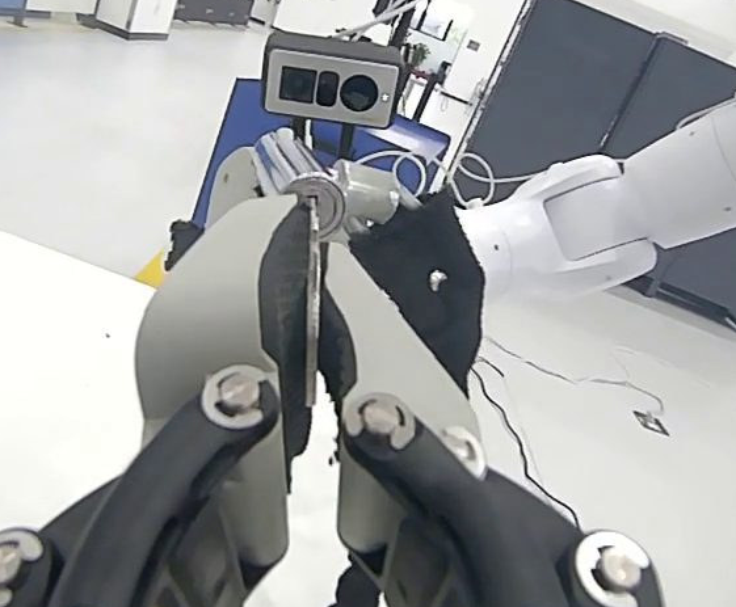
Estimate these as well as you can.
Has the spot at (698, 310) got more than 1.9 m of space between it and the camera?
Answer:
yes
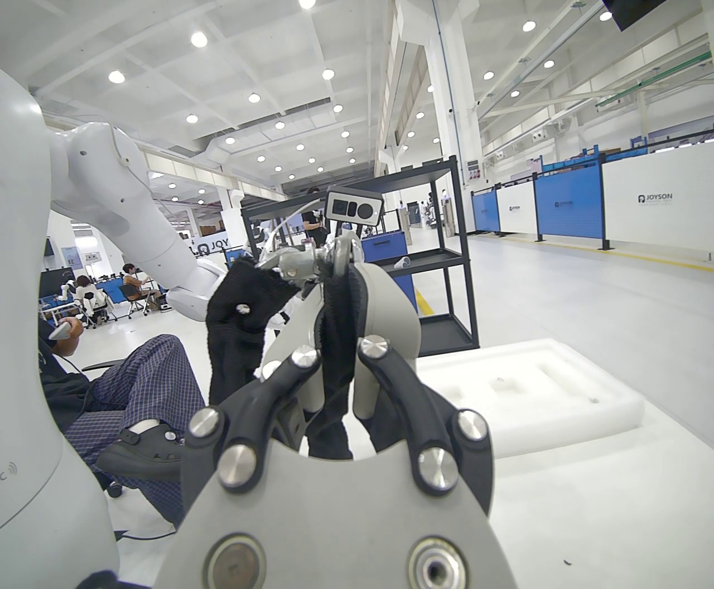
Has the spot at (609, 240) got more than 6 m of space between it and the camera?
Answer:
no
